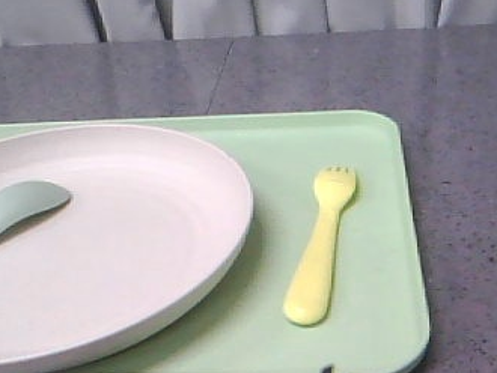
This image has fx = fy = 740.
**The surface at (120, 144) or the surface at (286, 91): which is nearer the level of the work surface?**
surface at (286, 91)

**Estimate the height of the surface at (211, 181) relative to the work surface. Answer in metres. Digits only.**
0.020

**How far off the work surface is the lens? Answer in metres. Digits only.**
0.246

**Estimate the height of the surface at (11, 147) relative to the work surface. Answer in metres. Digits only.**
0.030

